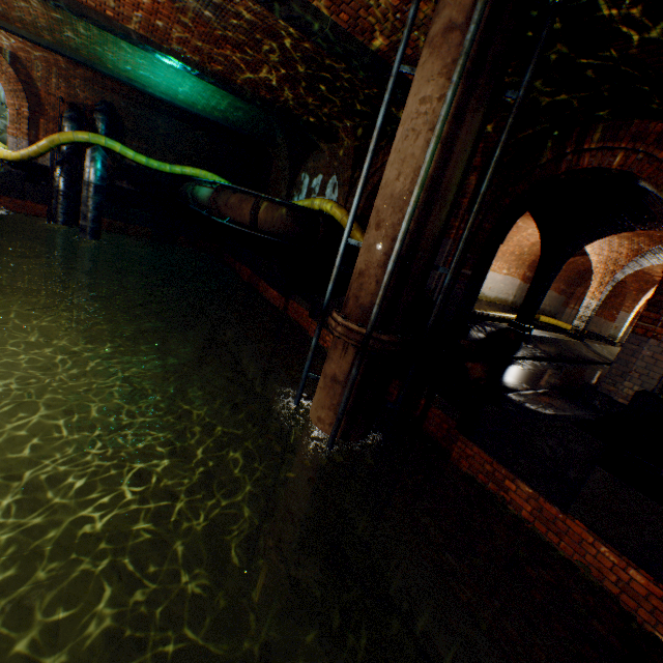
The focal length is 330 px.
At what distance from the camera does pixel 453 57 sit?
11.7 feet

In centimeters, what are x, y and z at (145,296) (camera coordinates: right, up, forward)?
(-930, 174, 1658)

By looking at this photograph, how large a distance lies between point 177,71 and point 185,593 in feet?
44.8

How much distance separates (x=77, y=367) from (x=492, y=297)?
19820mm

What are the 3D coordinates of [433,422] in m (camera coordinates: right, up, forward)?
(1.81, -1.61, 5.89)

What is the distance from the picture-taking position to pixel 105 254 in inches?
592

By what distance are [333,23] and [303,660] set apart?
9956 mm

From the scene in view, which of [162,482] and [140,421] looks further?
[140,421]

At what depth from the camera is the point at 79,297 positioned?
1277 centimetres

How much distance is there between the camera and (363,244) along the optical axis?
4480 millimetres

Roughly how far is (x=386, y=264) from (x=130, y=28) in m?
8.38

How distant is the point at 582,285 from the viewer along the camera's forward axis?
74.8 feet

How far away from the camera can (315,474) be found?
509cm

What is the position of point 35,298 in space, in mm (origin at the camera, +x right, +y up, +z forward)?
(-12519, 1381, 14031)

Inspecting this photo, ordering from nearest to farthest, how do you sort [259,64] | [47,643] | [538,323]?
1. [47,643]
2. [259,64]
3. [538,323]

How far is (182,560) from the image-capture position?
6.59m

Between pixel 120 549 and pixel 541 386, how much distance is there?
9.15 metres

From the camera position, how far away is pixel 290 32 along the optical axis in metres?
5.93

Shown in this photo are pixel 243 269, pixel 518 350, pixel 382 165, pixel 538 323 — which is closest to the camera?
pixel 518 350

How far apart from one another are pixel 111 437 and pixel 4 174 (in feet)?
36.8

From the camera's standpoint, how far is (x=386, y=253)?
416 centimetres

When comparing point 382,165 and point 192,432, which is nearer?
point 192,432

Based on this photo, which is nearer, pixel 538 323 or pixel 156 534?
pixel 156 534
